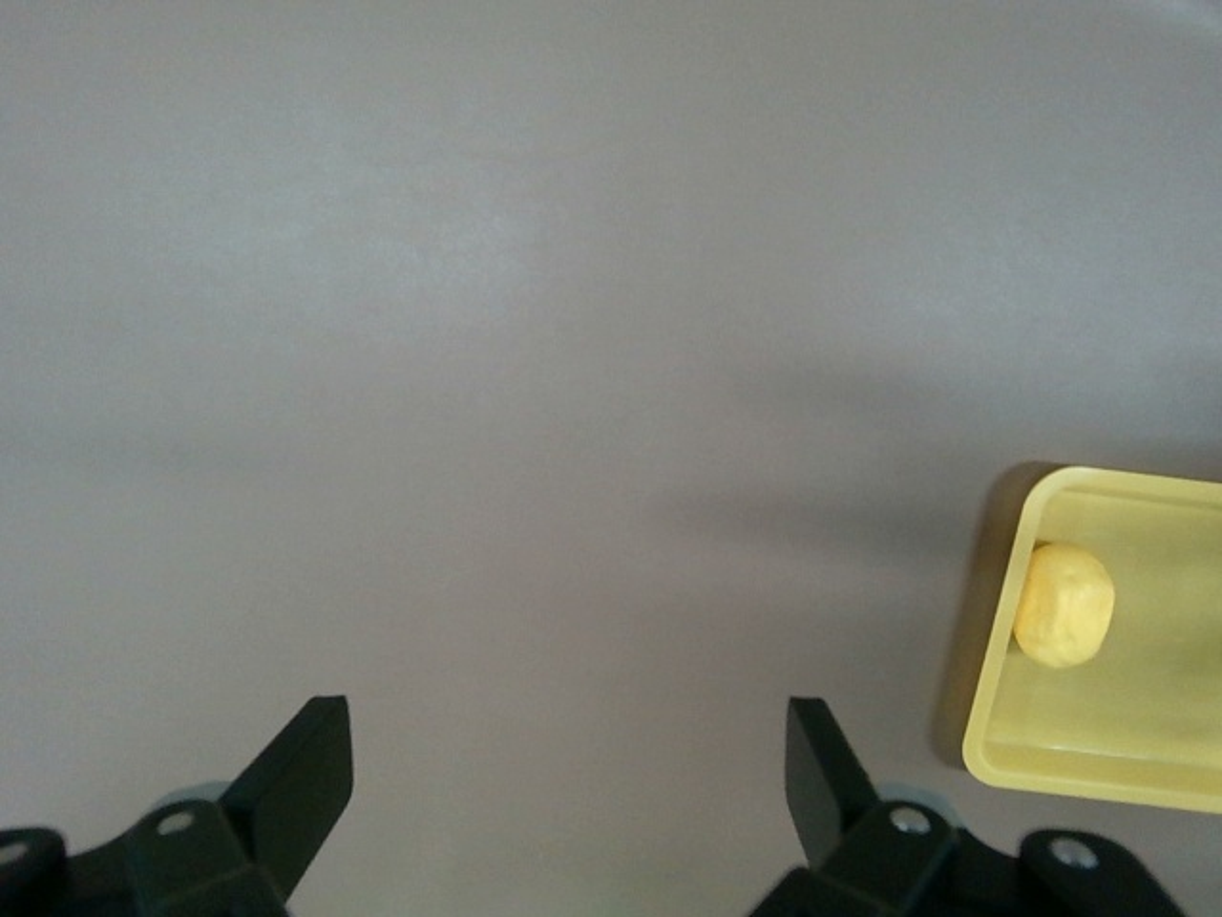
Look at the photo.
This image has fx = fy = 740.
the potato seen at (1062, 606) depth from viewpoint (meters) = 0.52
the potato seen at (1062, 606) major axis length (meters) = 0.09
